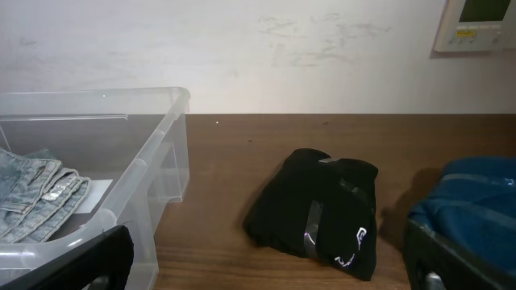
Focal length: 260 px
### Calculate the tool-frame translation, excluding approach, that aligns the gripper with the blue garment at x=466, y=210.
215 mm to the right / 101 mm down

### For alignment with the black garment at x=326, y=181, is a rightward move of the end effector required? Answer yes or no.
yes

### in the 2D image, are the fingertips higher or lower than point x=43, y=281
higher

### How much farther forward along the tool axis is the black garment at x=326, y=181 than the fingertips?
193 mm

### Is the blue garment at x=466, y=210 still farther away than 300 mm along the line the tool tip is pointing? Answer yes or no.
no

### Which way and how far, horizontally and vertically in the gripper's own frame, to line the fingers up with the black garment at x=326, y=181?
83 mm to the right / 98 mm down

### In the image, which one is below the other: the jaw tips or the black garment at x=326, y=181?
the jaw tips

